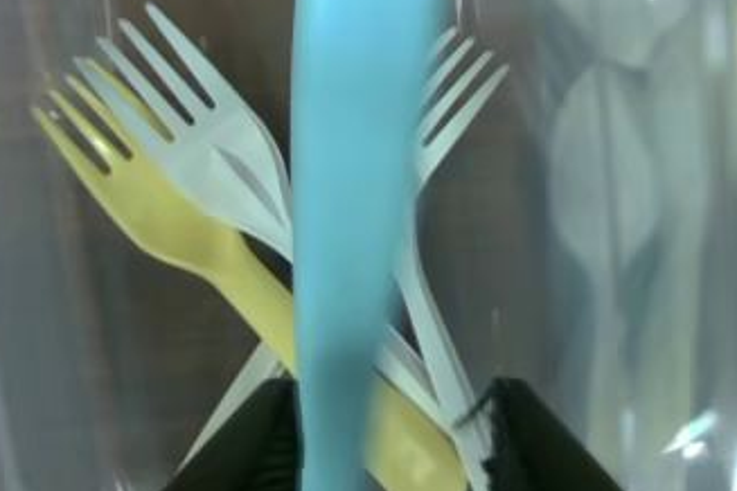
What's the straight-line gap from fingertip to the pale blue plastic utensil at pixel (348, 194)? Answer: 11.2 cm from the fingertips.
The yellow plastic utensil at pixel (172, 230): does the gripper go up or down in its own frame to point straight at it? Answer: For pointing at the yellow plastic utensil at pixel (172, 230), the required vertical shift in gripper coordinates is down.
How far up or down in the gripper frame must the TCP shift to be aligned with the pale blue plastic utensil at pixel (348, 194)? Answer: In the gripper frame, the vertical correction needed to align with the pale blue plastic utensil at pixel (348, 194) is 2.7 cm down.
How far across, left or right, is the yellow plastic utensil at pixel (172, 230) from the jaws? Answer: Should be 6.0 cm to the left.
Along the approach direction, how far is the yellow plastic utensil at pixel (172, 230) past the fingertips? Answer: The yellow plastic utensil at pixel (172, 230) is 9.3 cm ahead.
